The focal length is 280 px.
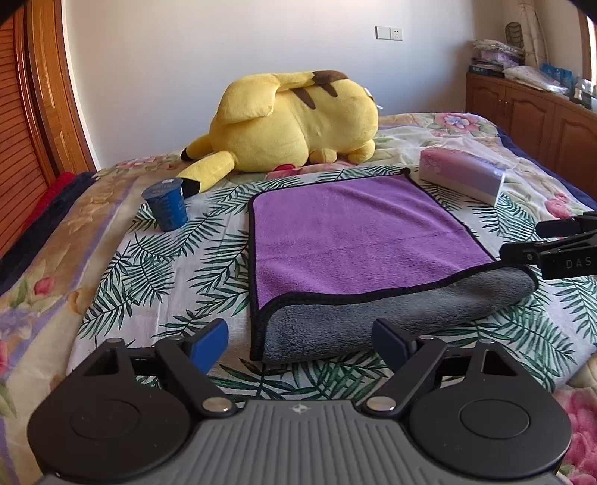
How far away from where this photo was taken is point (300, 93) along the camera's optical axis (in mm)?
520

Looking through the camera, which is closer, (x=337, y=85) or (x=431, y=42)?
(x=337, y=85)

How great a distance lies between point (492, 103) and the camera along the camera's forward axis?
3.797ft

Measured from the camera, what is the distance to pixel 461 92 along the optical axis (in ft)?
4.448

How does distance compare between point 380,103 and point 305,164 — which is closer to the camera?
point 305,164

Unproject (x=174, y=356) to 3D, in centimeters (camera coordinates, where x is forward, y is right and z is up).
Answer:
(8.1, -4.2, -3.2)

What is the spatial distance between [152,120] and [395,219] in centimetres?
154.7

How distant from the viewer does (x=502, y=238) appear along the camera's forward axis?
306 mm

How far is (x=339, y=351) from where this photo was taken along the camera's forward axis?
200 millimetres

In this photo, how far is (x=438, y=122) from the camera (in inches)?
30.51

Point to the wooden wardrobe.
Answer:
(22, 123)

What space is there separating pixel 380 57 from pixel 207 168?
1373 mm

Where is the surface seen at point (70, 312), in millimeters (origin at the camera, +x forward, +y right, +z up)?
(280, -321, -75)

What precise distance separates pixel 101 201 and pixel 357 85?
63.3 centimetres

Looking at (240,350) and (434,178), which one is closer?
(240,350)

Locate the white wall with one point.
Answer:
(186, 75)

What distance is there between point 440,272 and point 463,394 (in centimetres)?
22.8

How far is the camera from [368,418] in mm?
55

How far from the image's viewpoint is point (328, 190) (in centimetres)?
42.6
